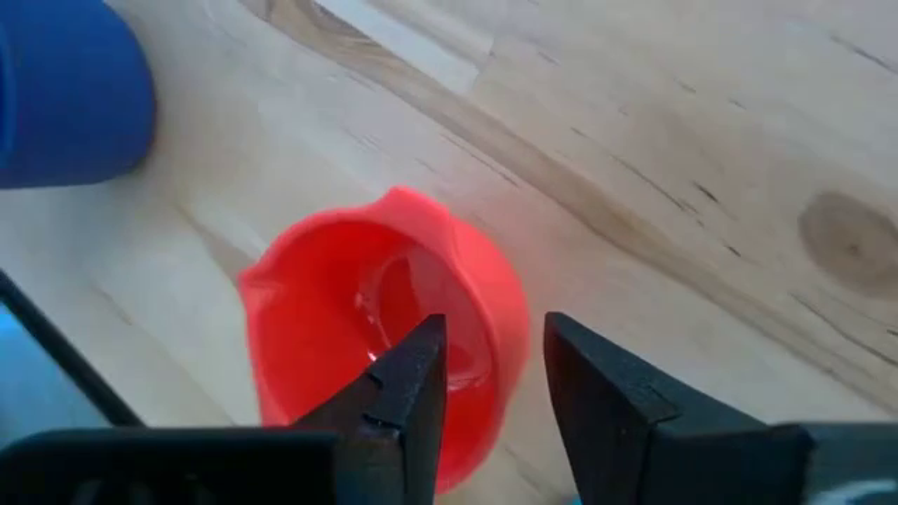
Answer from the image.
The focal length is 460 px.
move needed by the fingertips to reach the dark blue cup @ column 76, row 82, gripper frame 14.5 centimeters left, 5.7 centimeters up, 7.3 centimeters forward
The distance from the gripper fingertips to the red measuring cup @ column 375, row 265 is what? 5.8 centimeters
